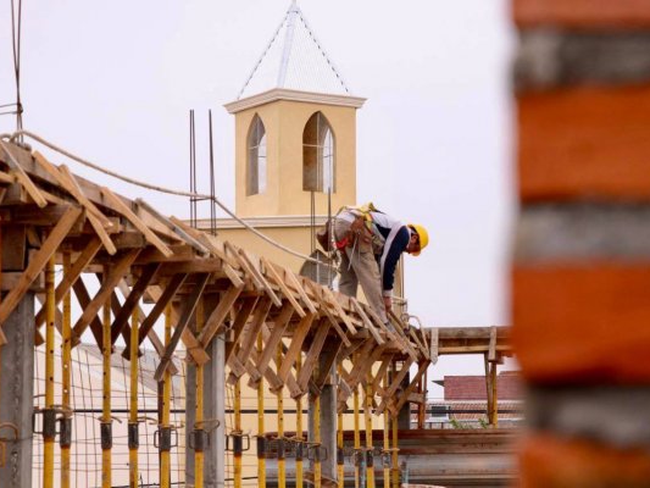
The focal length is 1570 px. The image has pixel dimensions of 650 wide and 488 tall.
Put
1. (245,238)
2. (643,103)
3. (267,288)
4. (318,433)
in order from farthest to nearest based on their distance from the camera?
(245,238) > (318,433) > (267,288) > (643,103)

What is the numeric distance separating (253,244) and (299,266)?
137 cm

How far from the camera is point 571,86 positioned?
2.75ft

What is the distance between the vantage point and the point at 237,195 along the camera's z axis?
42394mm

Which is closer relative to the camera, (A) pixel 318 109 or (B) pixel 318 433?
(B) pixel 318 433

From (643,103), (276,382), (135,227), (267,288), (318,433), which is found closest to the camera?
(643,103)

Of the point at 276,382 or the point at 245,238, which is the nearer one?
the point at 276,382

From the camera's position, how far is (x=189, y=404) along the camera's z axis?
599 inches

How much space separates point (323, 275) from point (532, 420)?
37302 mm

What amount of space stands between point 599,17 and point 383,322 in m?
19.8

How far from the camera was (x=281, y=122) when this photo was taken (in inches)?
1612

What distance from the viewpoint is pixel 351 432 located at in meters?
27.9

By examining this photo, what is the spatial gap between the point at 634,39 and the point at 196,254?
39.6 feet

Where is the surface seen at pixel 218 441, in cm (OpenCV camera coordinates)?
(-100, 186, 1480)

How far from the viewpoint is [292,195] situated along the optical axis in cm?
4166

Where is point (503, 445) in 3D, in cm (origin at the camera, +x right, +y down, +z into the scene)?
(301, 342, 2648)

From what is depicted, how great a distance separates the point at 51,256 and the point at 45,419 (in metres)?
1.53

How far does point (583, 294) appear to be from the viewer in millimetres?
826

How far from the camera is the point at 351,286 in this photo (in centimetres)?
1942

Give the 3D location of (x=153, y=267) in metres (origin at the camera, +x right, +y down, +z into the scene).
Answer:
(-1.39, 0.19, 12.65)

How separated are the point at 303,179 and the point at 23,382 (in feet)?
105

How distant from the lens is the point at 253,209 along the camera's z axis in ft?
138

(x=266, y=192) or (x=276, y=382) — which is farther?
(x=266, y=192)
